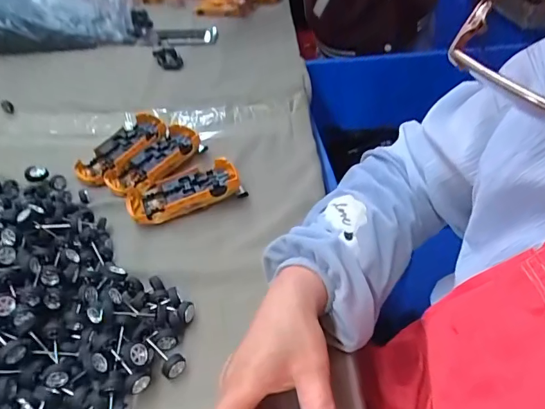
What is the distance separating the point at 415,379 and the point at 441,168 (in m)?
0.21

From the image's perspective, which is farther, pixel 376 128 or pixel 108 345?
pixel 376 128

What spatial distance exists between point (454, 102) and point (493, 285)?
17.1cm

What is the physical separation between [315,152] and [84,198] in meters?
0.30

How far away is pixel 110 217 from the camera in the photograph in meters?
0.51

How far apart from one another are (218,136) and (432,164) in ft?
1.09

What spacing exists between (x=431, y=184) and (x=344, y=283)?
0.384ft

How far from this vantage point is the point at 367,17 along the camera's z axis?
0.97 metres

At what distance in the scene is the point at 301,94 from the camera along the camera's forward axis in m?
0.70

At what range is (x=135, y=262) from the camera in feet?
1.50

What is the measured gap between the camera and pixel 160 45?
89.2cm

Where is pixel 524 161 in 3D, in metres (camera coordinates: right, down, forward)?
(0.149, -0.026, 0.256)

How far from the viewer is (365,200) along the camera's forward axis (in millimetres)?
387

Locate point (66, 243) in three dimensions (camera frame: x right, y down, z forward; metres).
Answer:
(-0.204, 0.039, 0.428)

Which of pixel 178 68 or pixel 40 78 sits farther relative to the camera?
pixel 40 78

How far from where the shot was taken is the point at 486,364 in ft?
0.83

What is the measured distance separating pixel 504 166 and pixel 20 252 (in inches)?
15.77

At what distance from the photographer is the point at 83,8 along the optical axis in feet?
3.05

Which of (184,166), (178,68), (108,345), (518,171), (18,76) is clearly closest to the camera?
(518,171)

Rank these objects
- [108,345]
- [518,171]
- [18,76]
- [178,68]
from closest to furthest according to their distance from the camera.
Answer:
[518,171], [108,345], [178,68], [18,76]

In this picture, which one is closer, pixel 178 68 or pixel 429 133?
pixel 429 133

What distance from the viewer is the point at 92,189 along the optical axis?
544mm

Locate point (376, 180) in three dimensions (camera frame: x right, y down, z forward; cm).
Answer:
(9.7, -2.2, 40.1)
